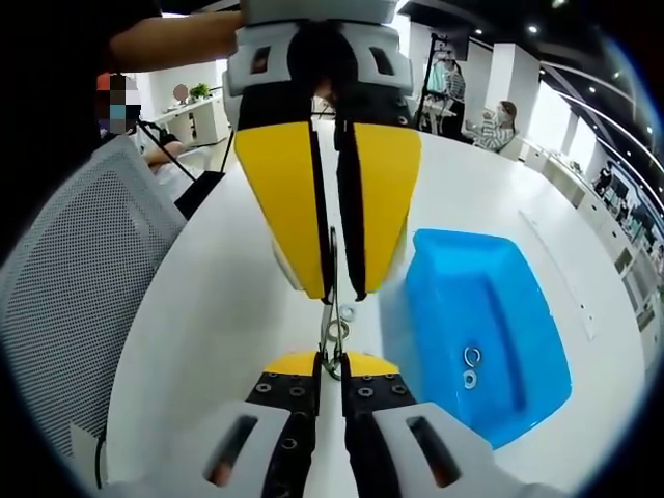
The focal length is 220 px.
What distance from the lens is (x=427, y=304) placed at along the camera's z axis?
0.465 feet

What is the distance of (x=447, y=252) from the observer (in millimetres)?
179

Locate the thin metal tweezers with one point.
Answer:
(327, 320)

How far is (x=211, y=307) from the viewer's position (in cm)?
16.6

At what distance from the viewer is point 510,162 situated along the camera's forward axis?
0.600 m

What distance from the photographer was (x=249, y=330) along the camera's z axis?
0.157 meters

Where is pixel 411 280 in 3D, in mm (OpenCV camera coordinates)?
(66, 23, 177)

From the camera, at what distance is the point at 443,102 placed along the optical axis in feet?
4.801

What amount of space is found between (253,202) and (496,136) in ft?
6.999

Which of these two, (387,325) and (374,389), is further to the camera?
(387,325)

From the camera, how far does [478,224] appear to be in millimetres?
273

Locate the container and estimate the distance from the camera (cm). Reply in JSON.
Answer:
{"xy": [488, 332], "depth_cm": 15.5}

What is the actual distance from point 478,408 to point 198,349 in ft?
0.741

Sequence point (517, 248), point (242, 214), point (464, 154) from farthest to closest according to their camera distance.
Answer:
point (464, 154) > point (242, 214) > point (517, 248)

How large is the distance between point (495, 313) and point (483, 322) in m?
0.020

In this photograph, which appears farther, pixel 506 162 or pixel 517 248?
pixel 506 162

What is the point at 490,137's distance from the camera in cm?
138.9

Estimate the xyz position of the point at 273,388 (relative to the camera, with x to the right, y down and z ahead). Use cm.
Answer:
(-2.2, 5.0, 6.9)

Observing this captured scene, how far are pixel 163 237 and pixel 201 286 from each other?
11.2cm
